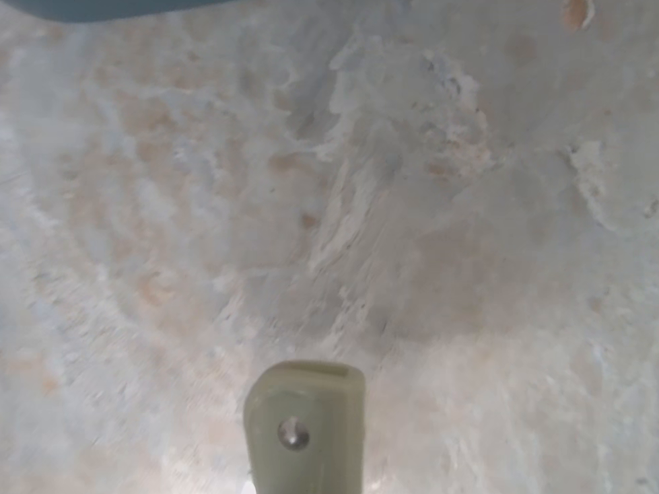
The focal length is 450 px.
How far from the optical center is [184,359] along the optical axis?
14.9 cm

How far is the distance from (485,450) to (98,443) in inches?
5.36

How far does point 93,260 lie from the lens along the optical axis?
14.9cm

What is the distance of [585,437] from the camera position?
0.14m

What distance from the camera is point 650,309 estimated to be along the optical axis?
0.455ft

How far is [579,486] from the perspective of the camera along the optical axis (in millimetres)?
143

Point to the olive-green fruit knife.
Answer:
(305, 489)

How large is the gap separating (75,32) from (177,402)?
113mm

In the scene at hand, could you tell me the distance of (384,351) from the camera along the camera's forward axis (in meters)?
0.14

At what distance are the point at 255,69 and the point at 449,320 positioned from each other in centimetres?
9.2

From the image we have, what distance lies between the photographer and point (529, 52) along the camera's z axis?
13.7 cm

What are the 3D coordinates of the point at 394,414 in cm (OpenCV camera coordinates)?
(2.1, 5.2, 14.5)

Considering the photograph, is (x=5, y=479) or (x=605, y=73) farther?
(x=5, y=479)

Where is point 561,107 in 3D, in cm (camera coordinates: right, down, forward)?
(6.4, -3.5, 13.8)

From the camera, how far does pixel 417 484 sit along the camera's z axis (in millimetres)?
146
